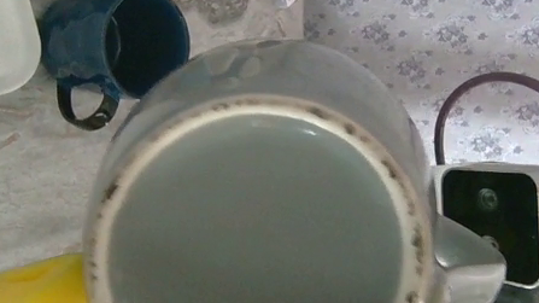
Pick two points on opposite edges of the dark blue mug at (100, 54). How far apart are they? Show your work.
Real size: about 11.6 cm
Edges: (49, 74), (186, 23)
Size in pixels = sqrt((186 - 49)^2 + (74 - 23)^2) = 146 px
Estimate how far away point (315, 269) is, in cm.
8.6
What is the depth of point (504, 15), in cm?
71.8
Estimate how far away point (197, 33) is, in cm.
54.5
